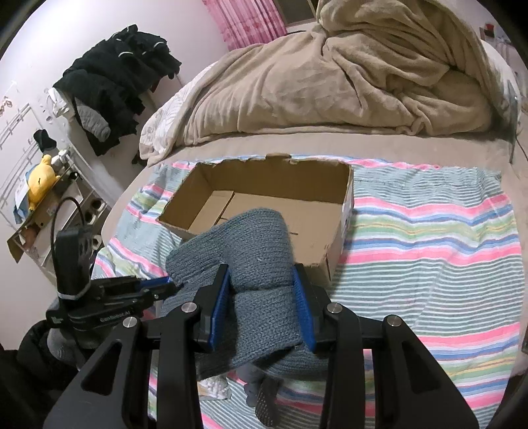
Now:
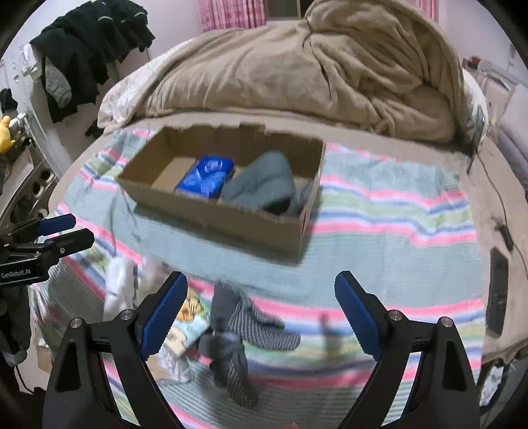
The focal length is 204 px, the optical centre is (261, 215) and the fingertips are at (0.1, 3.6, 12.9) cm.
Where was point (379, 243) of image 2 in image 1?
[414, 270]
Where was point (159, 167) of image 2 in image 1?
[200, 202]
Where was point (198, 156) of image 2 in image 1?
[235, 189]
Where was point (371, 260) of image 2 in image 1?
[405, 290]
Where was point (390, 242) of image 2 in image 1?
[426, 267]
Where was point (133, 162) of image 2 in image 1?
[172, 202]
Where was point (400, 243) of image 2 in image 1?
[437, 267]
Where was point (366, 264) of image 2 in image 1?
[398, 295]
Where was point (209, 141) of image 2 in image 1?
[242, 173]
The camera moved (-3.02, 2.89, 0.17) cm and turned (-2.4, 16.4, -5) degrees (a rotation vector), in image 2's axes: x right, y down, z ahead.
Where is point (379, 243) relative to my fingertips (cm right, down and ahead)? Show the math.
Same point in image 1: (414, 270)
Lens distortion: too large to triangulate
Estimated depth ≈ 18.7 cm
Right of the camera ≈ 12.5 cm
Down from the camera ≈ 2.9 cm
Offset = (right, down, depth) - fingertips = (12.5, 2.9, 18.7) - (0.1, 3.6, 12.9) = (12.4, -0.7, 5.8) cm
Between the fingers? no
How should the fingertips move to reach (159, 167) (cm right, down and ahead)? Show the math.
Same point in image 1: (200, 202)
Lens distortion: too large to triangulate
Estimated depth ≈ 30.2 cm
Right of the camera ≈ -16.9 cm
Down from the camera ≈ -8.1 cm
Offset = (right, down, depth) - fingertips = (-16.9, -8.1, 30.2) - (0.1, 3.6, 12.9) = (-17.0, -11.7, 17.3) cm
Between the fingers? no
